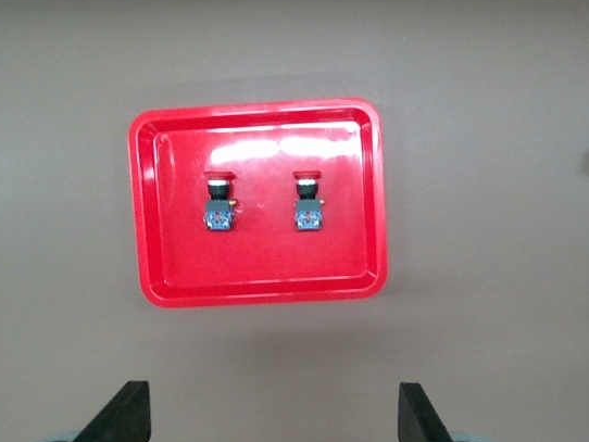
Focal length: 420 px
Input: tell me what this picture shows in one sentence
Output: two small push-button switches with red tops and blue bases sit side by side in a red tray on a plain gray surface, with dark gripper tips at the bottom edge.
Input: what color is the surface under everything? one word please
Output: gray
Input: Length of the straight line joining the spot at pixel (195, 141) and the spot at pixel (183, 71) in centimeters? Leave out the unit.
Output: 9.7
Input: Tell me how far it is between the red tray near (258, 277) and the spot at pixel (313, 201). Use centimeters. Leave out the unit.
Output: 13.4
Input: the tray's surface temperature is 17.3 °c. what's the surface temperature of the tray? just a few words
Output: 17.3 °c
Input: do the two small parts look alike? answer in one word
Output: yes
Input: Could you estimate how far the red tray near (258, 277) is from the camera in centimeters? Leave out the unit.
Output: 59.0
